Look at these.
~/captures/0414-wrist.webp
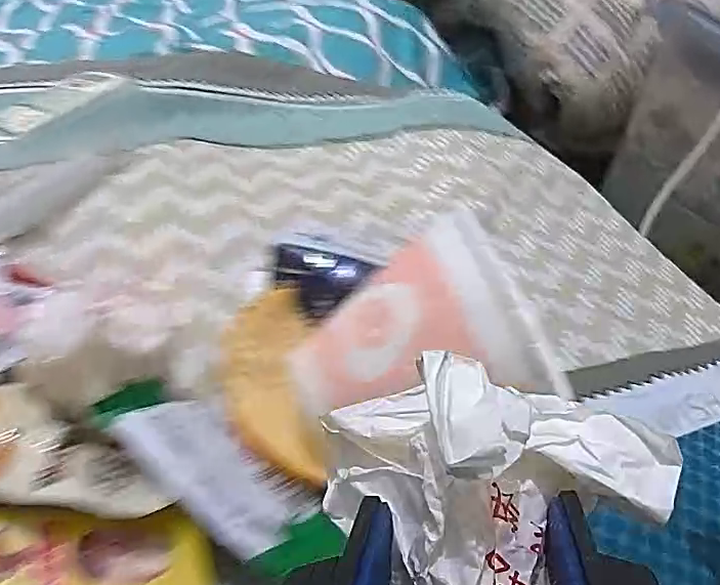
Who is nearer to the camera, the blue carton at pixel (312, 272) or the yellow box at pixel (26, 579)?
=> The yellow box.
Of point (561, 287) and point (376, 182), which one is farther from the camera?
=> Point (376, 182).
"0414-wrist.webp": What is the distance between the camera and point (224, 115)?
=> Roughly 19.6 inches.
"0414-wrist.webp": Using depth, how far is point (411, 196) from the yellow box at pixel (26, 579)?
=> Roughly 14.0 inches.
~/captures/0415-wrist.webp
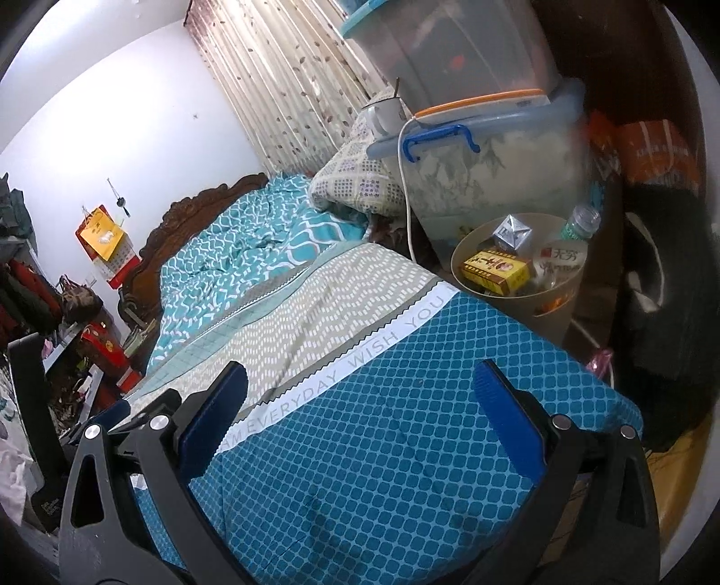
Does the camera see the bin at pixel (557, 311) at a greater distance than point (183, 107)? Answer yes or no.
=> No.
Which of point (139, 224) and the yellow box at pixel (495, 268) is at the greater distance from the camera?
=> Point (139, 224).
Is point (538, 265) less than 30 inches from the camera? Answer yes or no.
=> Yes.
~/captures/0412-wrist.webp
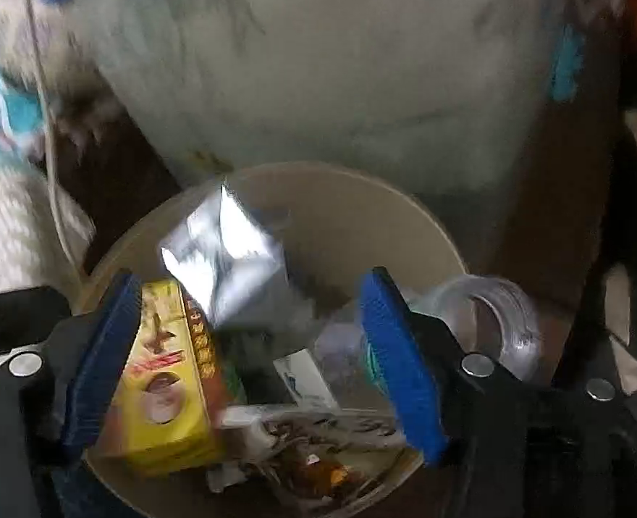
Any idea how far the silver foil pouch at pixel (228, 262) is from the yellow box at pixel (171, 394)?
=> Roughly 2.7 inches.
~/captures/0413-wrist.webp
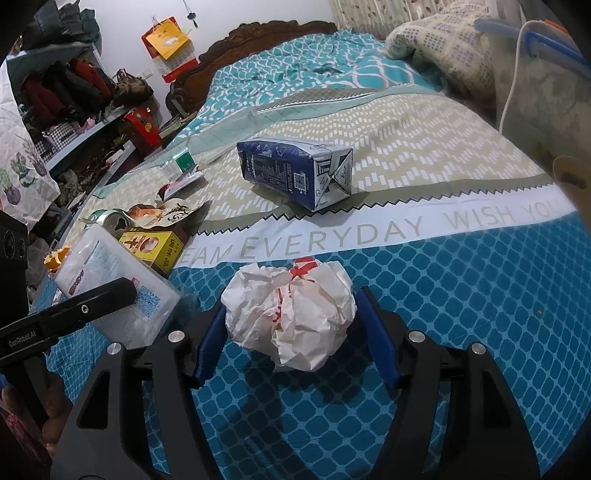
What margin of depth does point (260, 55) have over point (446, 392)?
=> Roughly 57.5 inches.
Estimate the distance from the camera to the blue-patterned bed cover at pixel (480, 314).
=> Roughly 3.6 inches.
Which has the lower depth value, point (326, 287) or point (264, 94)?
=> Point (326, 287).
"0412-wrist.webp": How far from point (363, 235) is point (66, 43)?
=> Roughly 15.8 inches.
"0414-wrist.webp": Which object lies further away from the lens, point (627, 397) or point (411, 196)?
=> Point (411, 196).
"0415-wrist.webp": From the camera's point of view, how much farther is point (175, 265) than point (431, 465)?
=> Roughly 64.4 inches.
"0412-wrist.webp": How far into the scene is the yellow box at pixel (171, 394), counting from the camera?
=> Roughly 7.5 inches.
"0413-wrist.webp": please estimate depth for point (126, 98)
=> Roughly 50.8 inches.
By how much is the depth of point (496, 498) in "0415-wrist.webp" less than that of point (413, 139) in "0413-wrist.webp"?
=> 3.7 inches.
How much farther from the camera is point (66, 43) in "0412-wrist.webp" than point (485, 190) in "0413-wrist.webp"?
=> 10.0 inches.
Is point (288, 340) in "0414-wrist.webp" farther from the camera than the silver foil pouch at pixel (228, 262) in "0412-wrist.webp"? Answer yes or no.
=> Yes.
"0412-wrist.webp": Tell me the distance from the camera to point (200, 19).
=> Roughly 9.0 inches.
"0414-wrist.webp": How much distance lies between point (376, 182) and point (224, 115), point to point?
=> Roughly 5.8 inches.
